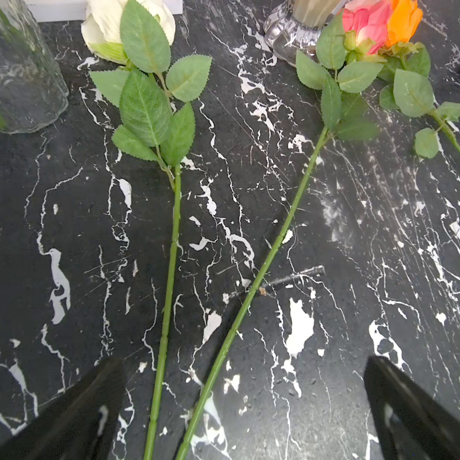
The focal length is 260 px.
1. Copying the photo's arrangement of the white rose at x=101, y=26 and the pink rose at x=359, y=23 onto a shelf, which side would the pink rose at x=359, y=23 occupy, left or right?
right
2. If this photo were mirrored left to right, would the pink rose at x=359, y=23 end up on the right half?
no
